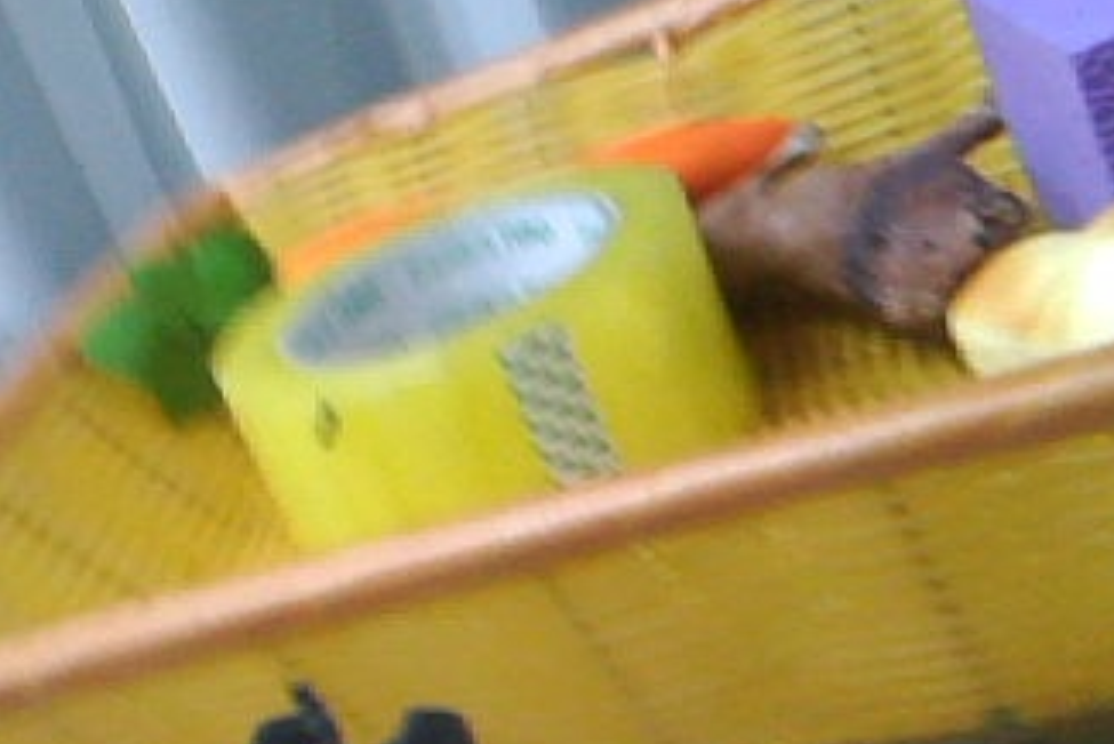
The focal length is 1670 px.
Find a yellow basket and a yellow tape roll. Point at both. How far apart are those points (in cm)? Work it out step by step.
Yellow basket: pixel (930, 557), depth ≈ 21.2 cm
Yellow tape roll: pixel (526, 344), depth ≈ 32.5 cm
Difference across the image ≈ 4.8 cm
Depth difference = 32.5 − 21.2 = 11.3 cm
Straight-line distance = √(difference across the image² + depth difference²) = √(4.8² + 11.3²) = 12.3 cm
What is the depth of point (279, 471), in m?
0.358
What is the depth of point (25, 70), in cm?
74.4
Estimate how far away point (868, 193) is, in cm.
36.5
